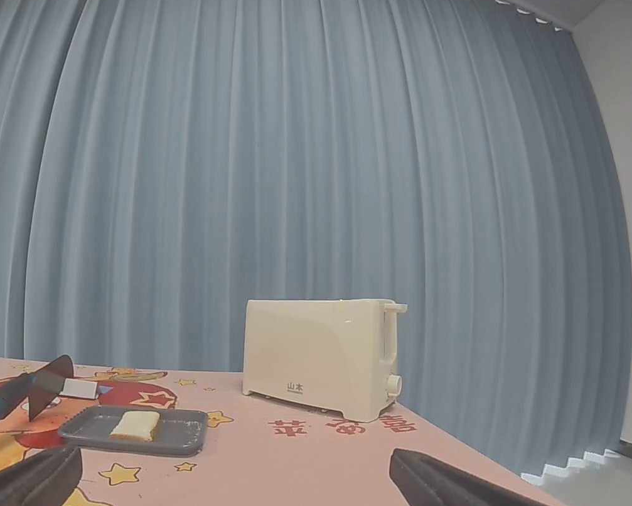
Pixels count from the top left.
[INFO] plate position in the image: (x=169, y=432)
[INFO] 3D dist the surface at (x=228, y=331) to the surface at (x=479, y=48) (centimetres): 193.9
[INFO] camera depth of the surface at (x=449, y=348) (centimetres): 131.8
